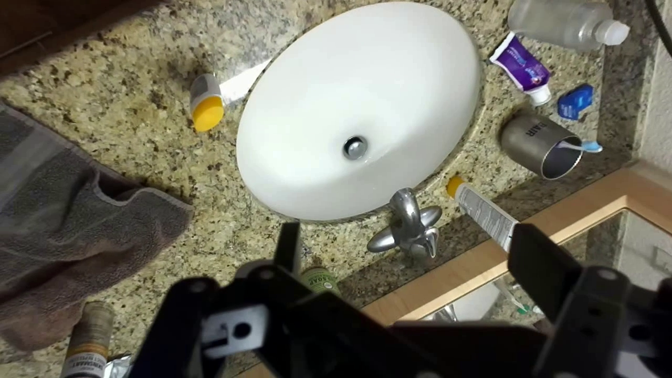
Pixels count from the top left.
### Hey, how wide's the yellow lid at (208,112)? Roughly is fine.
about 33 millimeters

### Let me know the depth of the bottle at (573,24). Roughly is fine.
about 488 millimeters

